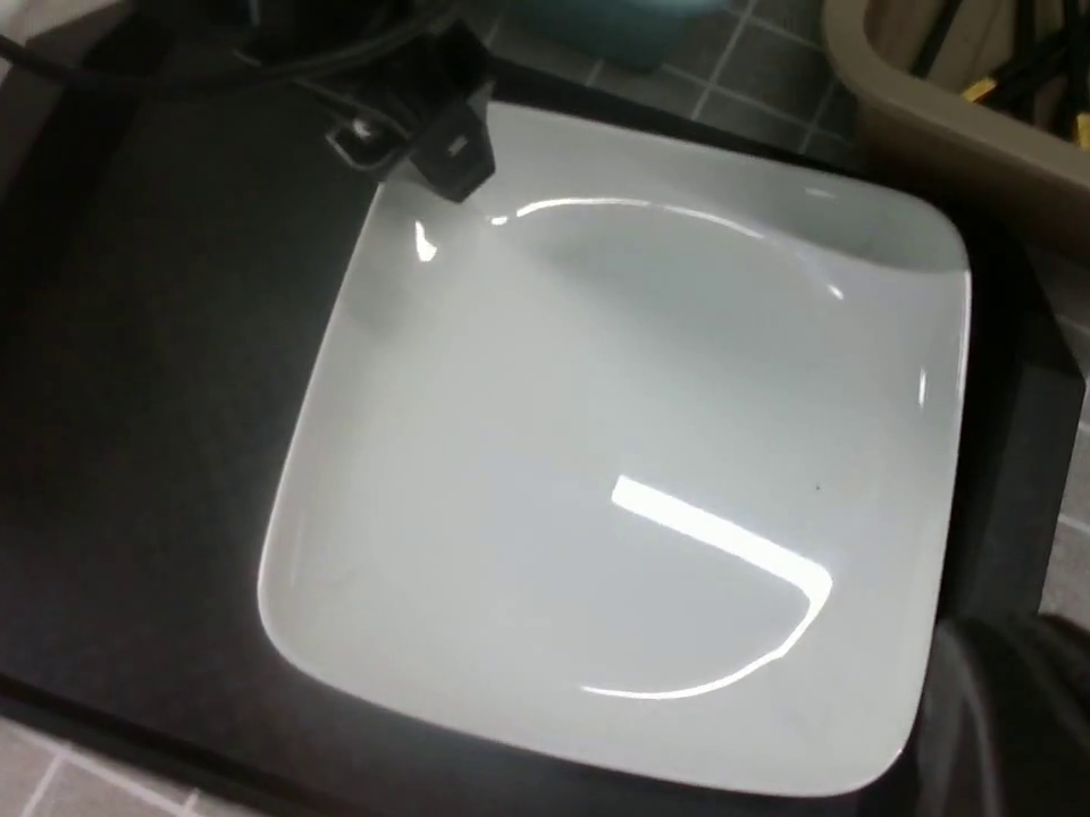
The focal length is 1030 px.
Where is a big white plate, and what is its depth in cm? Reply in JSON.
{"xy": [603, 552], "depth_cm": 38.7}
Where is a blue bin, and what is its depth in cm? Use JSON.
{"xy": [609, 35], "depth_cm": 42.8}
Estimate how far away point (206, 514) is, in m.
0.39
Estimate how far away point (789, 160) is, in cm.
43.5
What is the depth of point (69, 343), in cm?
40.5
